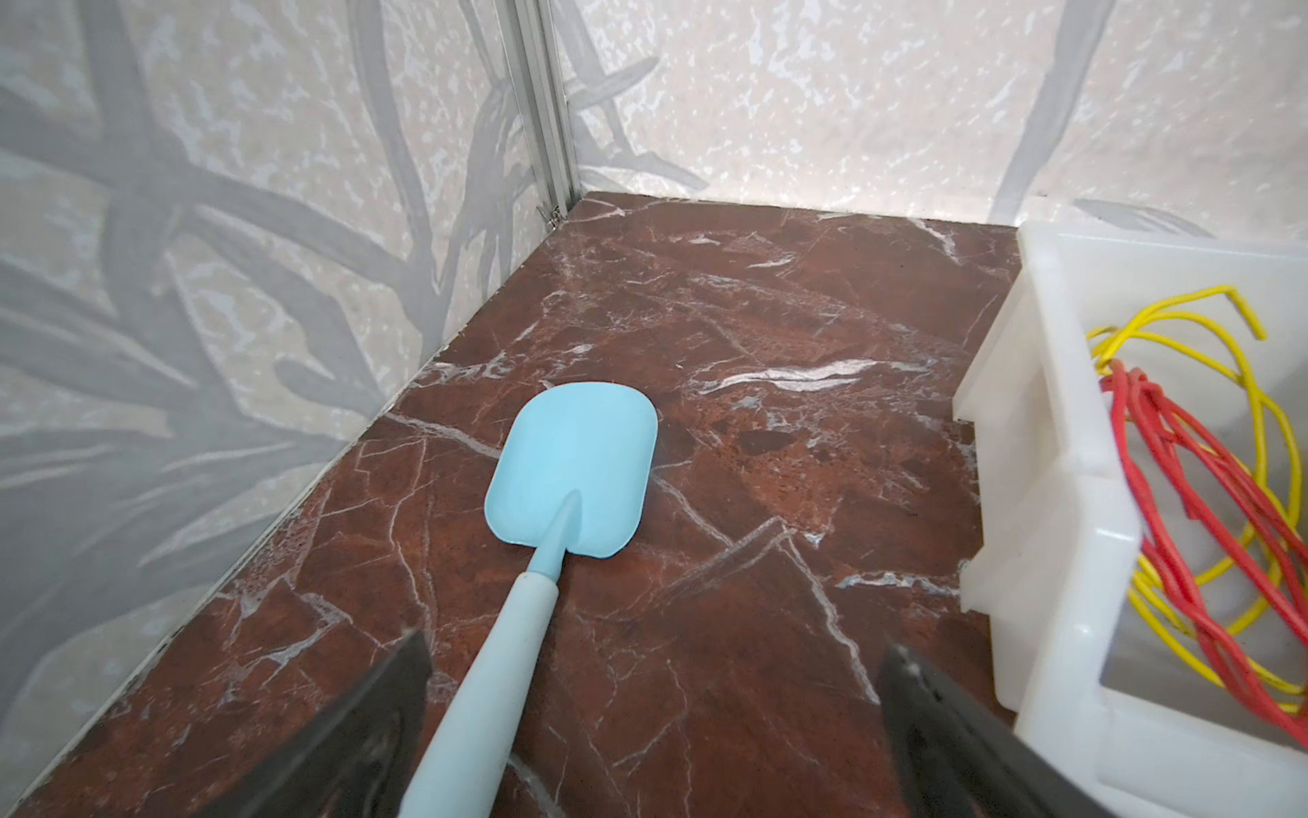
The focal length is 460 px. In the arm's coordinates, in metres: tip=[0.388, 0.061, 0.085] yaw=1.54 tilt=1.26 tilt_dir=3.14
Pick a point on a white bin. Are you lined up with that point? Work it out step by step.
White bin: at (1151, 737)
Going straight down, the gripper lands at: (666, 757)
Offset right in the image ≈ 0.114 m
Offset up in the image ≈ -0.007 m (as if seen from straight overhead; perspective puts the point's pixel above the landing spot)
Image right, in the arm's axes = (cos(yaw), sin(yaw)) = (cos(1.54), sin(1.54)) = (0.031, 1.000)
Image up, in the arm's axes = (-sin(yaw), cos(yaw)) = (-1.000, 0.031)
Move = offset right * image right + offset up * image up = 0.114 * (0.031, 1.000) + (-0.007) * (-1.000, 0.031) = (0.011, 0.114) m
Target = tip + move = (0.388, 0.061) + (0.011, 0.114) = (0.399, 0.175) m
Length of the move = sqrt(0.011^2 + 0.114^2) = 0.115 m
Lined up (within 0.02 m)? 0.115 >= 0.02, so no
